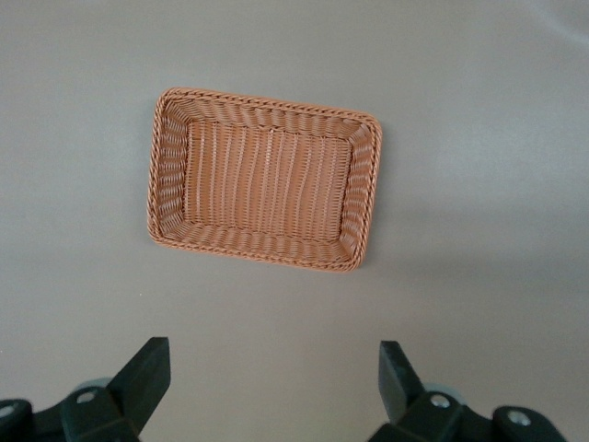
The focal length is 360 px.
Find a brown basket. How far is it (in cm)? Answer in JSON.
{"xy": [259, 179], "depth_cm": 60.2}
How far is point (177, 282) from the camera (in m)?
0.632
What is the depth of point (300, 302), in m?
0.628
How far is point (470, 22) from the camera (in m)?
0.564
